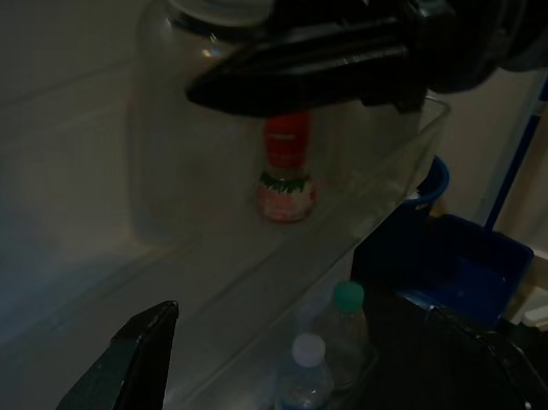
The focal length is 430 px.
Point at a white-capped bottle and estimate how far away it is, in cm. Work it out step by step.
Location: (304, 378)
Edges: (277, 387), (330, 393)
Size in pixels = √((330 − 277)² + (393 − 387)²) = 53 px
Real size ≈ 5.4 cm
Depth = focal length × real size ÷ size in pixels = 430 × 5.4 ÷ 53 = 43.8 cm
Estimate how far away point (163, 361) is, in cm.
9.6
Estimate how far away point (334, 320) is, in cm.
45.1
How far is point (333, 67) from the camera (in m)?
0.137
